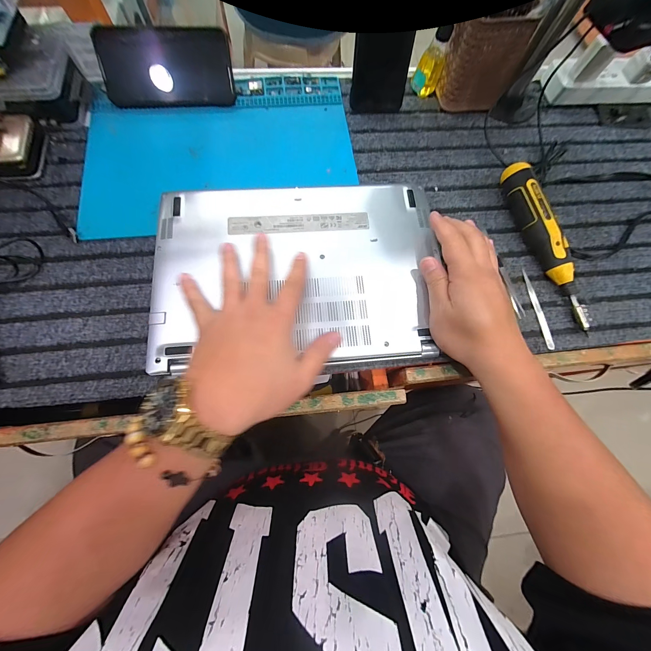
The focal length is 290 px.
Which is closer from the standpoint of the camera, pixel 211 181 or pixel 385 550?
pixel 385 550

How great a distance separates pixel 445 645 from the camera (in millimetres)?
193

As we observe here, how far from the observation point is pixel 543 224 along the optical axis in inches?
13.47

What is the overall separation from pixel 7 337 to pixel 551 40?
2.407 ft

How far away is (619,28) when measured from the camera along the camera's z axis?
291 mm

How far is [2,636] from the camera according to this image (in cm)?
18.2

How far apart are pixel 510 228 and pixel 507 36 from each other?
0.728 ft

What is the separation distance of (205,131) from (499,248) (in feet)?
1.380

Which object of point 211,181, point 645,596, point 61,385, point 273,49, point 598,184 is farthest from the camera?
point 273,49

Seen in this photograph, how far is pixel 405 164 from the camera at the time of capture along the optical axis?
1.302 feet

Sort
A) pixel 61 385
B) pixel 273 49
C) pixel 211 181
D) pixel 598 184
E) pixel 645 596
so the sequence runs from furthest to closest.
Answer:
pixel 273 49 > pixel 598 184 > pixel 211 181 > pixel 61 385 > pixel 645 596

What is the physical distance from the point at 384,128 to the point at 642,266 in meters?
0.387

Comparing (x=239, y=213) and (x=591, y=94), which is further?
(x=591, y=94)

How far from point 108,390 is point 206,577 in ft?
0.653

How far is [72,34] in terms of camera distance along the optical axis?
1.182ft

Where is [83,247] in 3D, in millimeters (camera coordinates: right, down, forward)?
(-284, -91, 336)

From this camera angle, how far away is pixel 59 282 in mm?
326

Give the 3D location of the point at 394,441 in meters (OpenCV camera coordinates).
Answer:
(0.121, 0.205, 0.507)

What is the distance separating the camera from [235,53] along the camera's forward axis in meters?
1.441

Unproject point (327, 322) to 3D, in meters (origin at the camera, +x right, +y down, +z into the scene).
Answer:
(0.002, -0.003, 0.305)

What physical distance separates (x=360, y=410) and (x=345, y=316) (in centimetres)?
79.9

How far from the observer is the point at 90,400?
0.298m

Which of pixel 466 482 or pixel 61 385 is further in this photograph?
pixel 466 482
